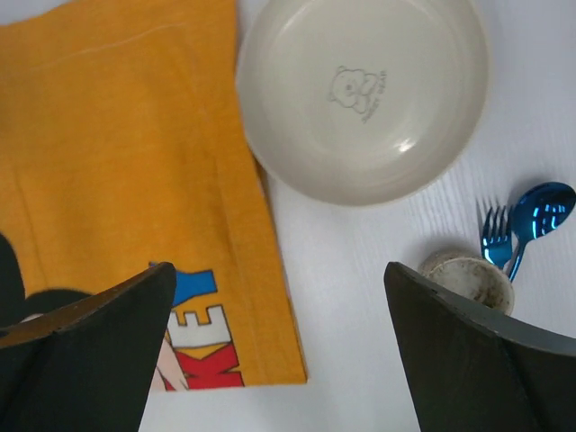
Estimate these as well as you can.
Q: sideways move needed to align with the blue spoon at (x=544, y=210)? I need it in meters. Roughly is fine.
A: Approximately 0.21 meters right.
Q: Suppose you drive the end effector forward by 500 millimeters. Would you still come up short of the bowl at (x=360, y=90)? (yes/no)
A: No.
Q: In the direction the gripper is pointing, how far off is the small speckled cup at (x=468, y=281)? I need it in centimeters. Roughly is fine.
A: Approx. 8 centimeters.
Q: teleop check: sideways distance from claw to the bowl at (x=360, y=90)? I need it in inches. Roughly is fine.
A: That's 3 inches right.
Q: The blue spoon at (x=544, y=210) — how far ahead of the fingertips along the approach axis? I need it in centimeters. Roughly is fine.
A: Still 11 centimeters.
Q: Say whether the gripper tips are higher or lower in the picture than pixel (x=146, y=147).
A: The gripper tips are lower in the picture.
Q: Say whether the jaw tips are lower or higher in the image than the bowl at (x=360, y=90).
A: The jaw tips are lower in the image.
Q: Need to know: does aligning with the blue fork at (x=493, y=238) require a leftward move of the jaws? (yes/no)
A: No.
